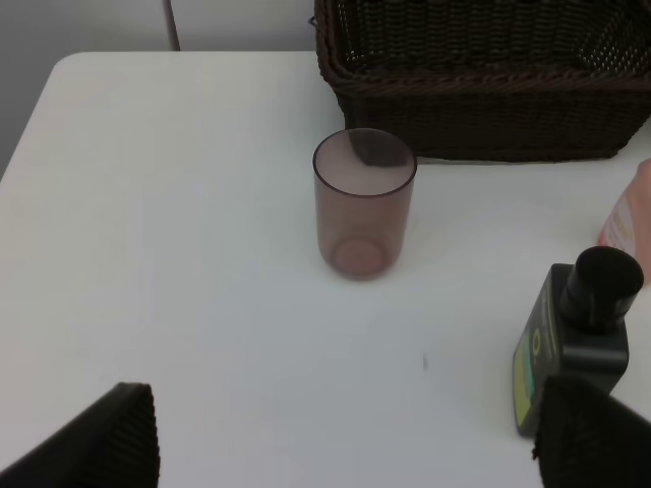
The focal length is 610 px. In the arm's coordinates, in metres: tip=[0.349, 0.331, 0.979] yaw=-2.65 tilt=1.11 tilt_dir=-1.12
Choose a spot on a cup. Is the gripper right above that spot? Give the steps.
Cup: pixel (362, 202)
Going straight down, the gripper lands: below the image
Offset right in the image ≈ 0.033 m
Offset up in the image ≈ 0.220 m
Image right, in the arm's axes = (cos(yaw), sin(yaw)) = (cos(-2.65), sin(-2.65)) = (-0.882, -0.472)
Image up, in the arm's axes = (-sin(yaw), cos(yaw)) = (0.472, -0.882)
Move = offset right * image right + offset up * image up = 0.033 * (-0.882, -0.472) + 0.220 * (0.472, -0.882) = (0.075, -0.210) m
New position = tip + move = (0.349, 0.331) + (0.075, -0.210) = (0.424, 0.121) m
Length of the move = sqrt(0.075^2 + (-0.210)^2) = 0.223 m
Lined up (within 0.02 m)? 0.223 >= 0.02, so no
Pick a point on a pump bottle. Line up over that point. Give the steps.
Pump bottle: pixel (579, 341)
Going straight down, the gripper lands: below the image
Offset right in the image ≈ 0.134 m
Offset up in the image ≈ 0.105 m
Image right, in the arm's axes = (cos(yaw), sin(yaw)) = (cos(-2.65), sin(-2.65)) = (-0.882, -0.472)
Image up, in the arm's axes = (-sin(yaw), cos(yaw)) = (0.472, -0.882)
Move = offset right * image right + offset up * image up = 0.134 * (-0.882, -0.472) + 0.105 * (0.472, -0.882) = (-0.069, -0.156) m
New position = tip + move = (0.349, 0.331) + (-0.069, -0.156) = (0.280, 0.175) m
Length of the move = sqrt((-0.069)^2 + (-0.156)^2) = 0.171 m
Already lined up (within 0.02 m)? 0.171 >= 0.02, so no
